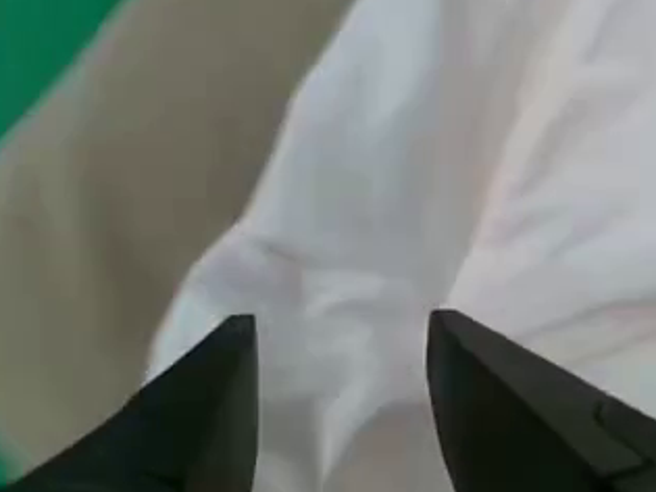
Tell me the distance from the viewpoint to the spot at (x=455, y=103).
The camera is separated from the spot at (x=455, y=103) by 14.2 cm.

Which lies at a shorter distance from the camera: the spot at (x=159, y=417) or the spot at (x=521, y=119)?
Of the spot at (x=521, y=119) and the spot at (x=159, y=417), the one nearer the lens is the spot at (x=159, y=417).

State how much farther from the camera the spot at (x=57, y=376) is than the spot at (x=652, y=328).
Behind the spot at (x=652, y=328), at a greater camera distance, sits the spot at (x=57, y=376), by 2.1 cm.

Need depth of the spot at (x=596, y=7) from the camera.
The depth of the spot at (x=596, y=7) is 13.9 cm.

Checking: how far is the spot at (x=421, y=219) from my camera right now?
The camera sees the spot at (x=421, y=219) at a depth of 14.2 cm.

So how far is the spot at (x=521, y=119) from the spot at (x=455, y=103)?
Measured point to point, the spot at (x=521, y=119) and the spot at (x=455, y=103) are 1.4 cm apart.

